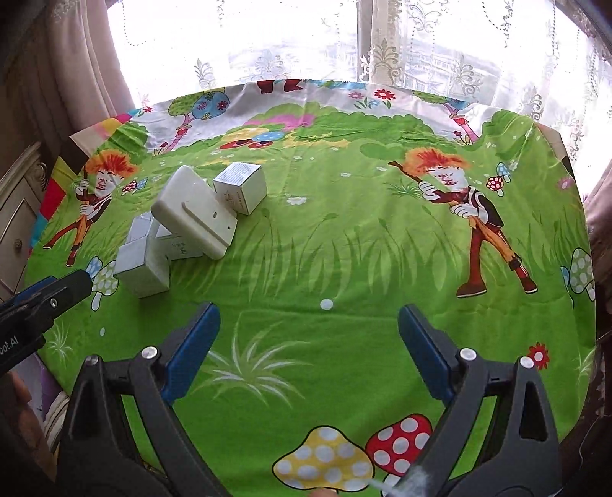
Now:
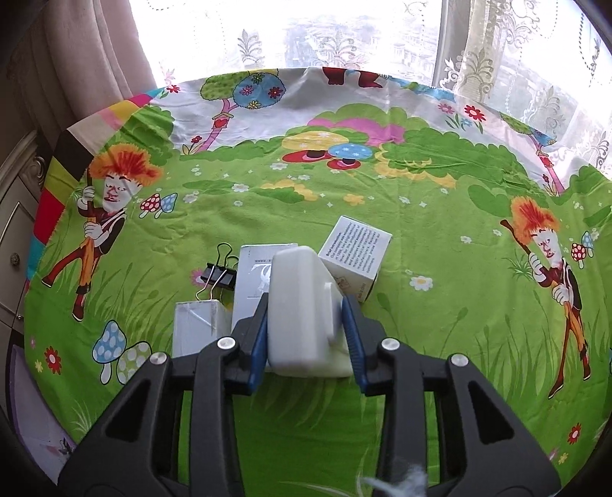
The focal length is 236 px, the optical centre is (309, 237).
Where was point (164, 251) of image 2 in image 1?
[135, 209]
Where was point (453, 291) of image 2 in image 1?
[324, 203]
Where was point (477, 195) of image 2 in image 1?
[368, 149]
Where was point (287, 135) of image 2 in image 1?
[226, 133]
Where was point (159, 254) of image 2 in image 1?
[132, 211]
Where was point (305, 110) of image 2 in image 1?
[243, 115]
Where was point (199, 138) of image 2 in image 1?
[166, 143]
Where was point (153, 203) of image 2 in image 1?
[131, 186]
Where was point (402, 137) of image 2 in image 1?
[312, 122]
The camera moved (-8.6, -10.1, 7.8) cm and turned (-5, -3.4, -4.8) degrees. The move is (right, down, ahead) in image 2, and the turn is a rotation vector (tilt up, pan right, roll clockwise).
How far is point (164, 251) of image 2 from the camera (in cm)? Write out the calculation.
In image 1: (135, 209)
Lens distortion: too large to triangulate
Estimated depth ≈ 20.8 cm
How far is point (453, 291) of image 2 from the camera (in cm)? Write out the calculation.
In image 1: (324, 203)
Lens distortion: too large to triangulate
Estimated depth ≈ 16.7 cm
